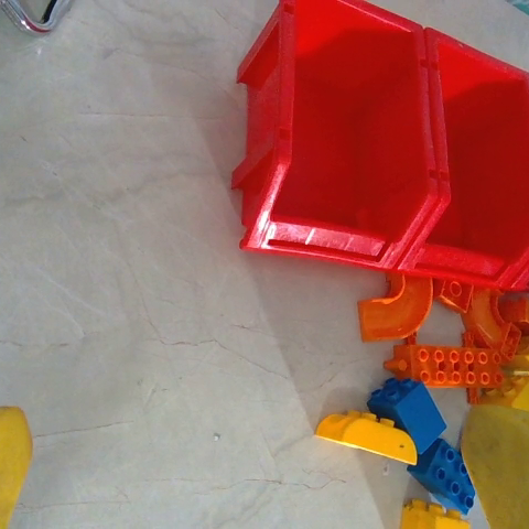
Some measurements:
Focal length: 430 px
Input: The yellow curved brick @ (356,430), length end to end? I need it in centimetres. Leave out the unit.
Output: 6.3
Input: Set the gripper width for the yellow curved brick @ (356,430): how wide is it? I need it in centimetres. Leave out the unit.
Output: 2.2
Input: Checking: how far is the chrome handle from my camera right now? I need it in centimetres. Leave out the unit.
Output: 26.9
